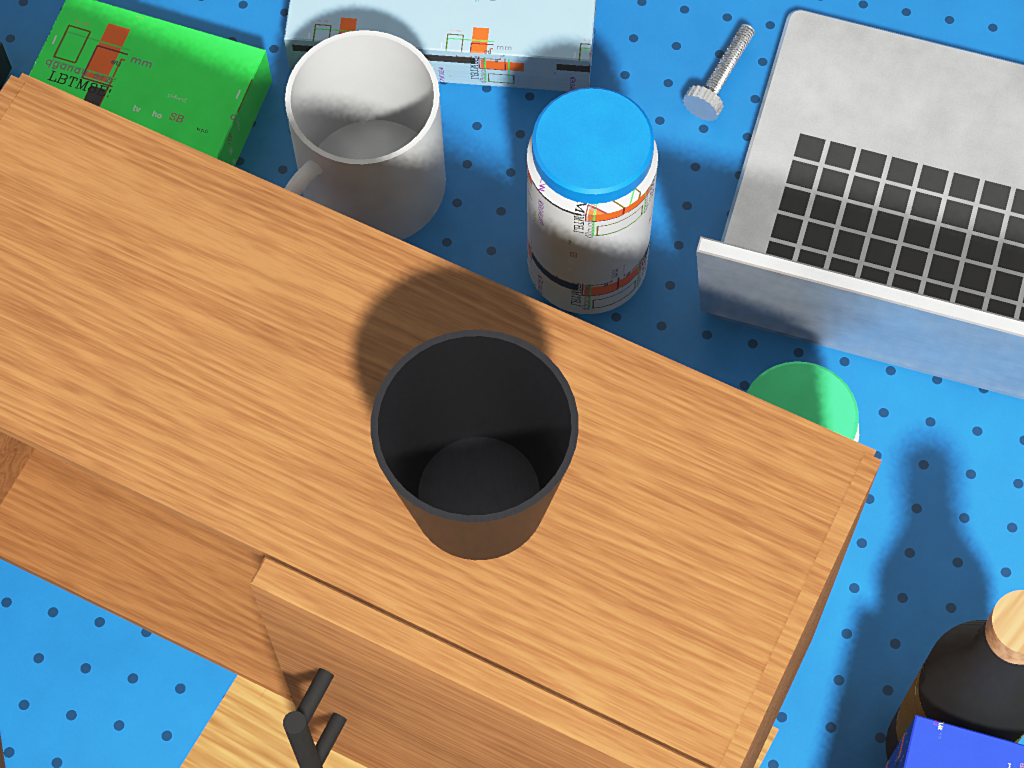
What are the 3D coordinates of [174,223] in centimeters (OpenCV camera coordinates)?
(-15.8, -7.5, 105.4)

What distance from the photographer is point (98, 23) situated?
137.3 cm

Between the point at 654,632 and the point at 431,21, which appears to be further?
the point at 431,21

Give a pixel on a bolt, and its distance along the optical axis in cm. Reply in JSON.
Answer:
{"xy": [707, 94], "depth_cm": 136.5}

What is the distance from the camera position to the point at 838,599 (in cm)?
126.3

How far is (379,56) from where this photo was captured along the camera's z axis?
4.312ft

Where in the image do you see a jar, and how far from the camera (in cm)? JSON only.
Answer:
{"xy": [590, 199], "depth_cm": 120.2}

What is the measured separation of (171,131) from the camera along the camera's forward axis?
52.85 inches

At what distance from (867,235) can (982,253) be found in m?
0.068

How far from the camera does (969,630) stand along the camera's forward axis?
1084 millimetres

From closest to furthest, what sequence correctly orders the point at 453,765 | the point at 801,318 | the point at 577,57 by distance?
the point at 453,765
the point at 801,318
the point at 577,57

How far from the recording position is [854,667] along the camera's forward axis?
1247mm

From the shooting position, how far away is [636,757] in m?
0.951

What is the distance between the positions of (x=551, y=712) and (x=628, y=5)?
0.597 m

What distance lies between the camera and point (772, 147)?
1364 mm

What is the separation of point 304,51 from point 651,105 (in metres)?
0.215

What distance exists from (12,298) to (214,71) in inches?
14.01

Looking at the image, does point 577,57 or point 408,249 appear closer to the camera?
point 408,249

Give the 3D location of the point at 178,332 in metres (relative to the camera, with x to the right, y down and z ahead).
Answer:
(-0.153, -0.024, 1.032)
